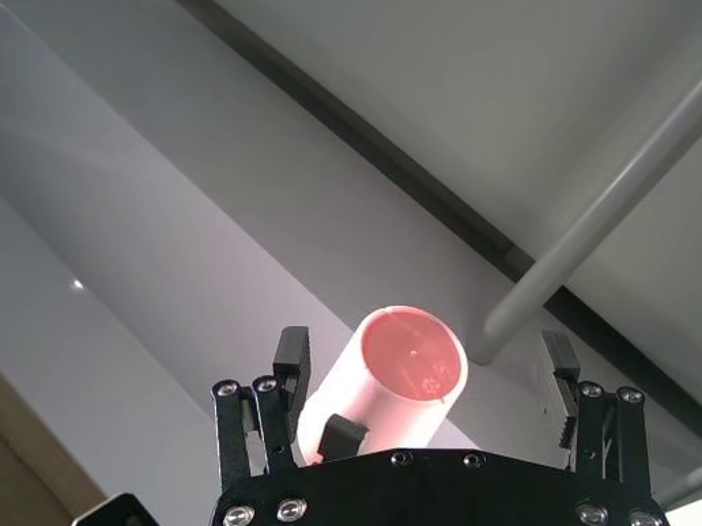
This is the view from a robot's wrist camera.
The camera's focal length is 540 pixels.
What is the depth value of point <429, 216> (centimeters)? Somewhere near 105.0 cm.
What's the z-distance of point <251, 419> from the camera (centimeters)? 14.6 cm or so.
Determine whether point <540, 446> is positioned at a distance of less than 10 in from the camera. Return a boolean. False
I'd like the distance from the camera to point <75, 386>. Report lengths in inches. Point <75, 386> sits about 44.7 in away.
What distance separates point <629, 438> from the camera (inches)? The depth is 5.0 in.
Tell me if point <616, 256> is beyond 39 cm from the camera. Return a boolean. True
